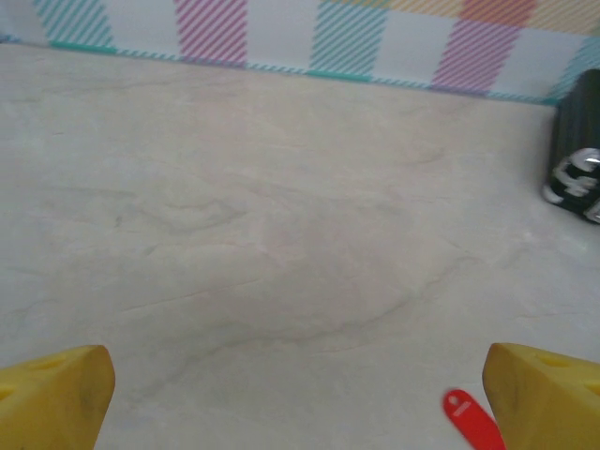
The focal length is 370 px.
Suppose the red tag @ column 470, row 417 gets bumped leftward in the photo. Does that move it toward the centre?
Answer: yes
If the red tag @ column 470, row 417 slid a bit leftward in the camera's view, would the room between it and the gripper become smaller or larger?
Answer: smaller
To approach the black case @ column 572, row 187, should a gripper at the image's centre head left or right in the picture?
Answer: right
